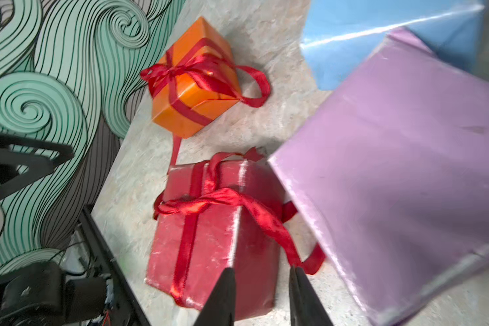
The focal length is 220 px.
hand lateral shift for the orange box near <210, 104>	3.1 inches to the left.
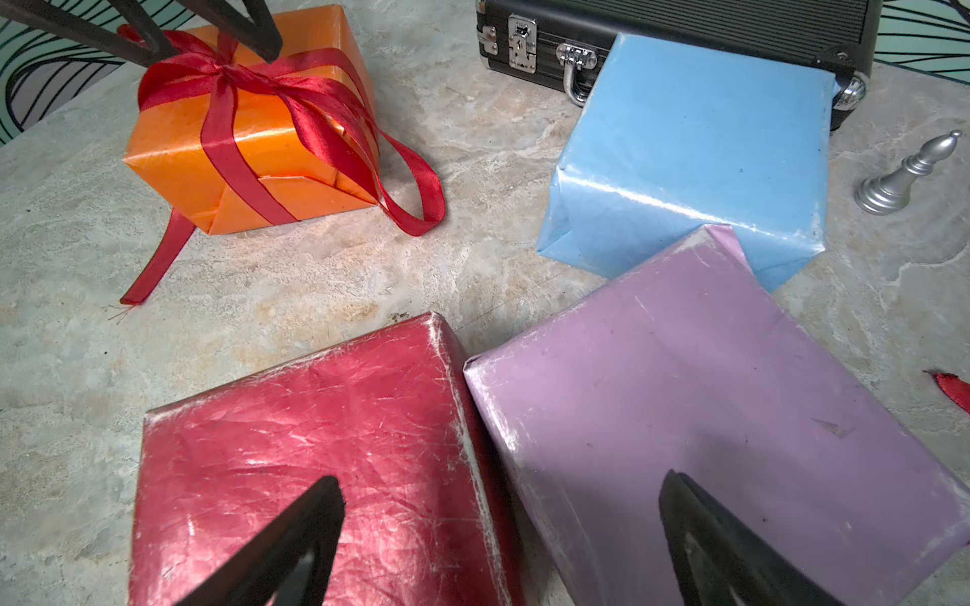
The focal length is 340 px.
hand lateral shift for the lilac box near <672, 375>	2.8 inches to the right.
